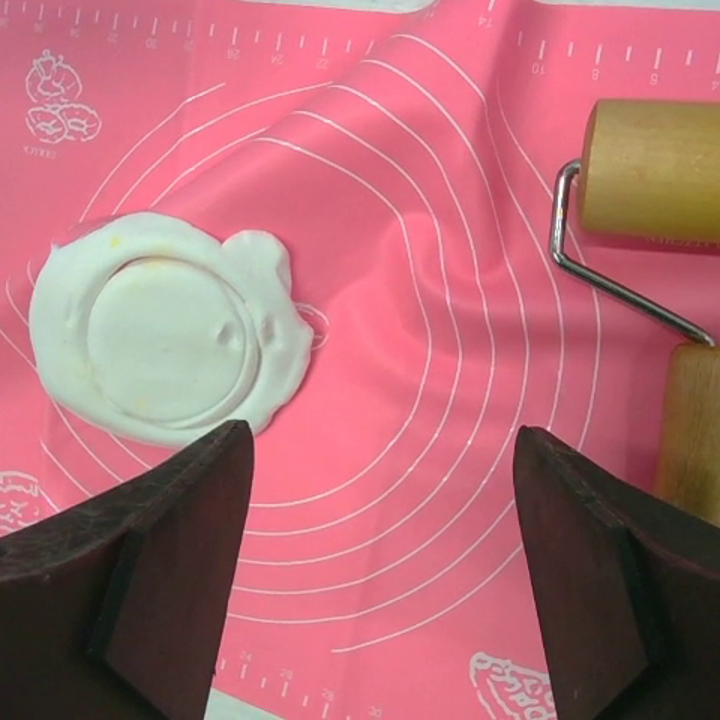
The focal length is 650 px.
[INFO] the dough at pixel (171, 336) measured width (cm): 10.4
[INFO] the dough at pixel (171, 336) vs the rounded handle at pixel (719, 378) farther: dough
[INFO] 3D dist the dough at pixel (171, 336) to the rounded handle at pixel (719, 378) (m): 0.180
